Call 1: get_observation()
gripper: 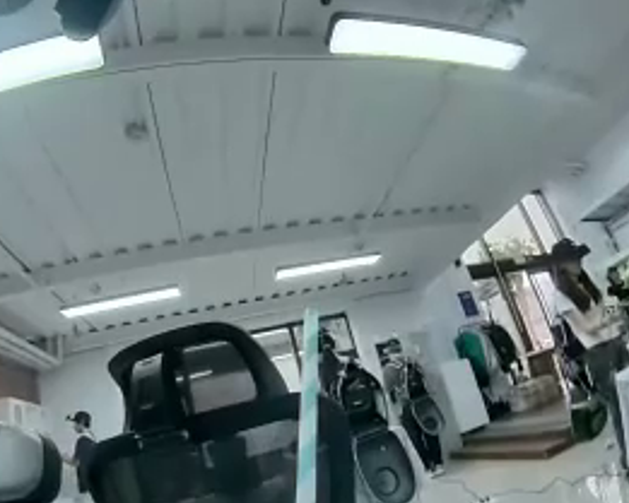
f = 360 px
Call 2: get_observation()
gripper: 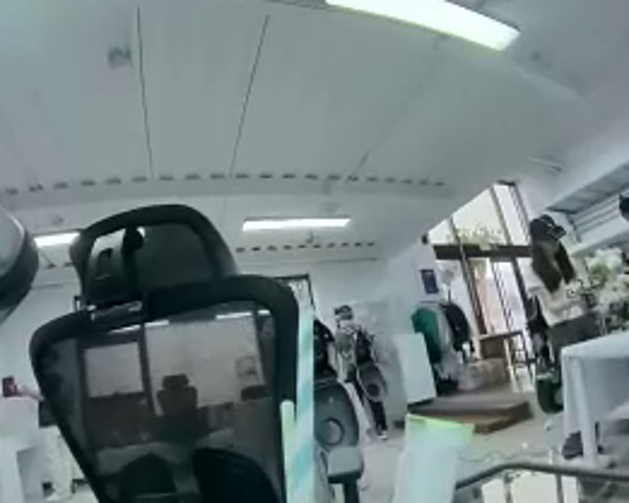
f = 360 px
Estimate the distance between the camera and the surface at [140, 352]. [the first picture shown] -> 0.49 m
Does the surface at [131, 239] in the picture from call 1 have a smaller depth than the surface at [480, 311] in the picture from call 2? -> yes
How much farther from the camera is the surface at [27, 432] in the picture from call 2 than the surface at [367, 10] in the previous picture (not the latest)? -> 1.09 m
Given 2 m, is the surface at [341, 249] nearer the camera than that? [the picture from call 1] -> no
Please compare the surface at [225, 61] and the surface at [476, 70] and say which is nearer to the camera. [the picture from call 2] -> the surface at [225, 61]
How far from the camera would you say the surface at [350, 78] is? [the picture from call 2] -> 2.33 m
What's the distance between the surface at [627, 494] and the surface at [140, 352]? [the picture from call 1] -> 2.17 m
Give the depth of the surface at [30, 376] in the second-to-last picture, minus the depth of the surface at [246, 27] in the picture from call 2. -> 1.34 m
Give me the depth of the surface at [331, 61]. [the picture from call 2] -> 2.17 m
